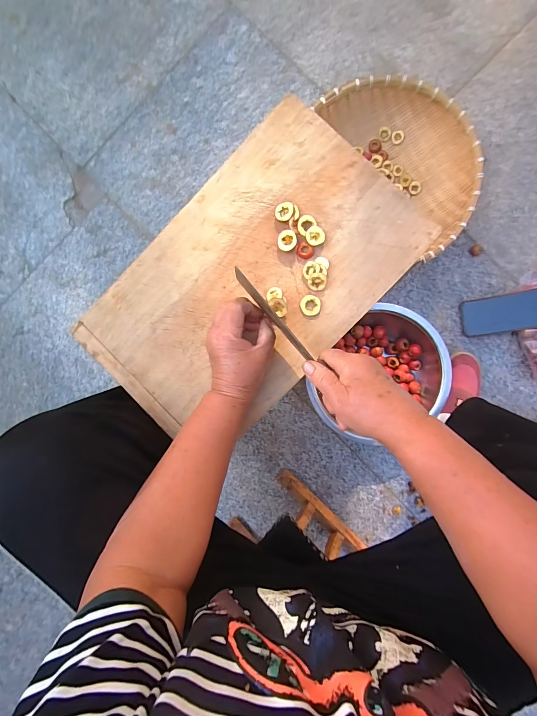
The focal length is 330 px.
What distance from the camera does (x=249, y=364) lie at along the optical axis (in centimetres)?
39.6

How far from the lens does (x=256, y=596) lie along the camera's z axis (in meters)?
0.294

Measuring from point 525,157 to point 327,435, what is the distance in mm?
734

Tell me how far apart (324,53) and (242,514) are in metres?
1.055

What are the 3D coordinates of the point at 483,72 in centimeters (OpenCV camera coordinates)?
(46.0, -61.1, 70.5)

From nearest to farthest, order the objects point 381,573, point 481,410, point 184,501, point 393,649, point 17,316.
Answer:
1. point 393,649
2. point 184,501
3. point 381,573
4. point 481,410
5. point 17,316

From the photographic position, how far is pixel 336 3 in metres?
0.734

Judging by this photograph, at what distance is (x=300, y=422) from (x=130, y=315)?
1.471ft

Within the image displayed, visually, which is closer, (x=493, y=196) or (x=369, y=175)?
(x=369, y=175)

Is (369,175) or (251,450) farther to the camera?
(251,450)

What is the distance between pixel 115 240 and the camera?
79.8 centimetres

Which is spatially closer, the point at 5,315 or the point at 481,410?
the point at 481,410

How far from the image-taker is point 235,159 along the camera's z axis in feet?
1.494

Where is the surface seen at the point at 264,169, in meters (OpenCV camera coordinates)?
(-0.006, -0.257, 0.449)

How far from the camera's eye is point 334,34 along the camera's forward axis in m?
0.730

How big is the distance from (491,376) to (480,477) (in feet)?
1.805

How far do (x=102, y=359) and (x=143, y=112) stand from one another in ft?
2.168

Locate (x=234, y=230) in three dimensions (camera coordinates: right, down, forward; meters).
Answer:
(-0.048, -0.178, 0.460)

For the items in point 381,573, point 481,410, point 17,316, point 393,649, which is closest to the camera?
point 393,649

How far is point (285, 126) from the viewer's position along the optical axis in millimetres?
445

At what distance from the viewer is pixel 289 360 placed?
1.489 ft

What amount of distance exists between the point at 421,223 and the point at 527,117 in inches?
21.25

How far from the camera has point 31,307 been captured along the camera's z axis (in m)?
0.825
